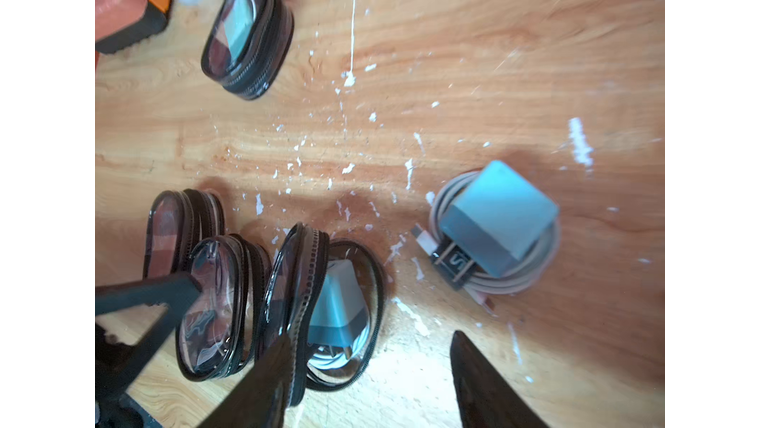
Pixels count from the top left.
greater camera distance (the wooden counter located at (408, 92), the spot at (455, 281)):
The wooden counter located at (408, 92)
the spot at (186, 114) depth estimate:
30.1 centimeters
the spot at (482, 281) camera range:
14.2 centimeters
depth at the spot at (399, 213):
18.0 centimeters
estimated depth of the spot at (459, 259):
13.9 centimeters
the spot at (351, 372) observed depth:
17.8 centimeters
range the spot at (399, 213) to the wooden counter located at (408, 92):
9.0 centimeters
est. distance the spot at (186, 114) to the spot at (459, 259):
36.9 centimeters
